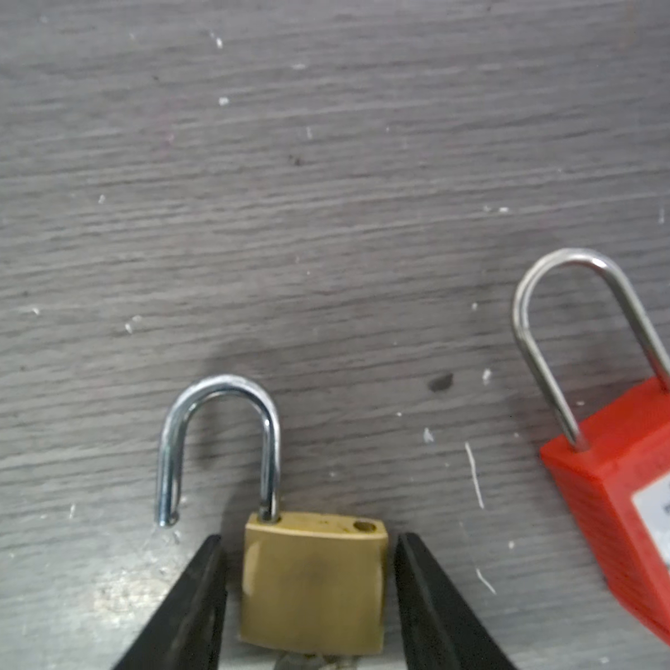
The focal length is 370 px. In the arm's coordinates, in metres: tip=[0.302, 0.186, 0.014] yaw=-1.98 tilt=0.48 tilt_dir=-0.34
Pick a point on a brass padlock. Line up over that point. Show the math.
Brass padlock: at (314, 580)
Going straight down, the gripper lands at: (309, 554)
Gap right in the picture ≈ 0.001 m
Gap up in the picture ≈ -0.003 m
Picture right, in the arm's axes = (cos(yaw), sin(yaw)) = (cos(-1.98), sin(-1.98)) = (-0.398, -0.917)
Picture up, in the arm's axes = (-sin(yaw), cos(yaw)) = (0.917, -0.398)
Move = gap right × picture right + gap up × picture up = 0.001 × (-0.398, -0.917) + (-0.003) × (0.917, -0.398) = (-0.003, 0.000) m
New position = tip + move = (0.302, 0.186) + (-0.003, 0.000) = (0.299, 0.186) m
Length of the move = √((-0.003)² + 0.000²) = 0.003 m
Lined up before moving (within 0.02 m)? 0.003 < 0.02, so yes
